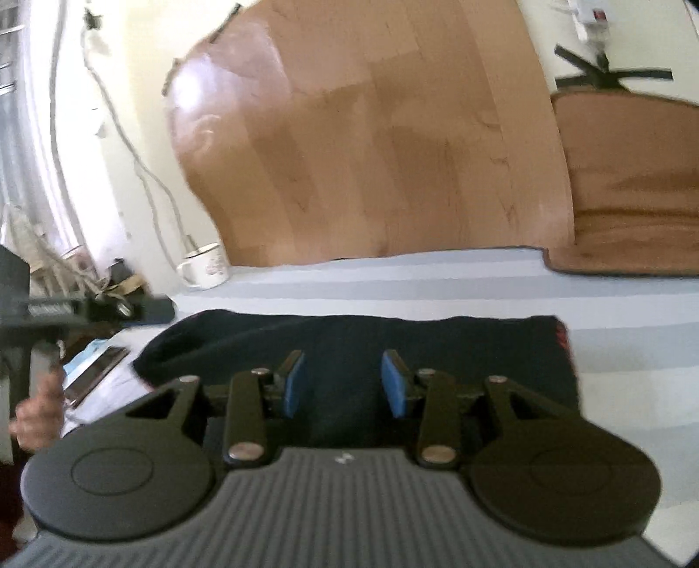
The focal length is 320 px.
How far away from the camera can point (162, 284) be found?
84.8 centimetres

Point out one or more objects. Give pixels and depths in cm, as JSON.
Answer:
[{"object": "striped sheet", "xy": [437, 284], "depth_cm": 39.8}]

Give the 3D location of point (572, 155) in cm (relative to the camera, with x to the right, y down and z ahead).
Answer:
(34.4, -18.9, 37.0)

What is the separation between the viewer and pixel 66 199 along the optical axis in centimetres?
80.0

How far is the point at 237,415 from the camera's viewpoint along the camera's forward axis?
69 millimetres

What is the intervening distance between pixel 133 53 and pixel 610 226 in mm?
1234

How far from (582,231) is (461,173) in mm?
216

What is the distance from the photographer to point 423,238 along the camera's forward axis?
1.872 ft

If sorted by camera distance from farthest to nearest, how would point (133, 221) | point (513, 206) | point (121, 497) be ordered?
point (133, 221) > point (513, 206) > point (121, 497)

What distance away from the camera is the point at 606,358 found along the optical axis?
186 mm

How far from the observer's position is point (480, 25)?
1.142 feet

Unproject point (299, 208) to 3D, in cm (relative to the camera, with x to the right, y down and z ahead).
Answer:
(-8.6, -15.1, 65.6)

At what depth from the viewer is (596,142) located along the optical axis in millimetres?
339

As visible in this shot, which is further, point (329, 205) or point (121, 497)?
point (329, 205)

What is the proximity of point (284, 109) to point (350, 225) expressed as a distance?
0.262m

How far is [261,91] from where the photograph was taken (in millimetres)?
552

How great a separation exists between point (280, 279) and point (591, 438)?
0.569 meters

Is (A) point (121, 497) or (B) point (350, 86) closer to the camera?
(A) point (121, 497)
